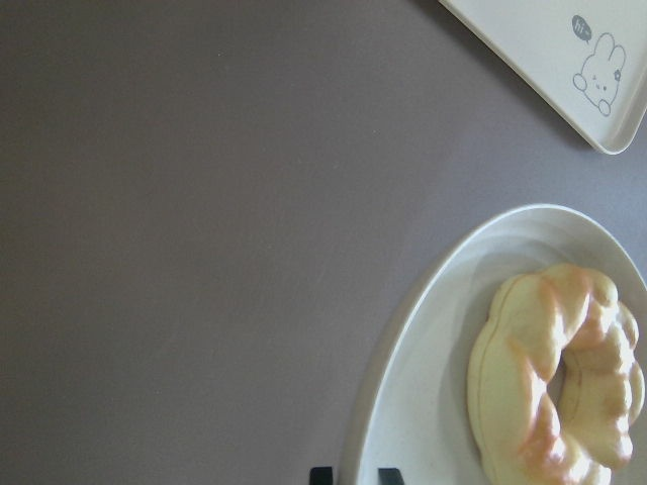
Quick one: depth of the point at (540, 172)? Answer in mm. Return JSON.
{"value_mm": 403}
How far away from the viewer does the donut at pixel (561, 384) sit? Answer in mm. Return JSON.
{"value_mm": 218}
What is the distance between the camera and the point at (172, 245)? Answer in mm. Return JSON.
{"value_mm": 280}
